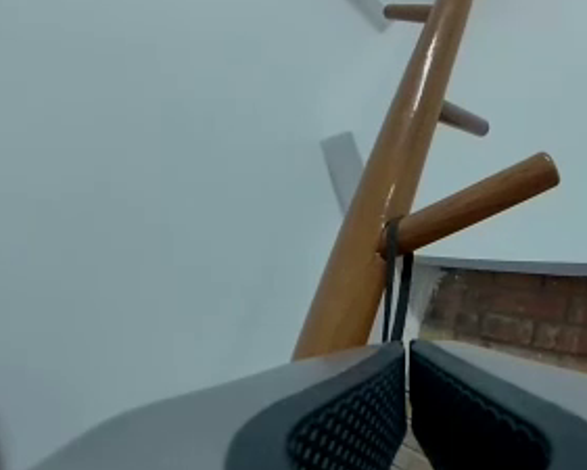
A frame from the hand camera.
Relative to the camera, the coat rack peg located at column 479, row 197 sits at a depth of 10.6 cm.
The distance from the spot at pixel column 448, row 322 to the coat rack peg located at column 479, row 197 is 65.0 cm.
For the spot at pixel column 402, row 128 versus the spot at pixel column 214, row 84, closer to the camera is the spot at pixel column 402, row 128.
Measured from the camera, the spot at pixel column 124, row 331 is 61.1 cm away.
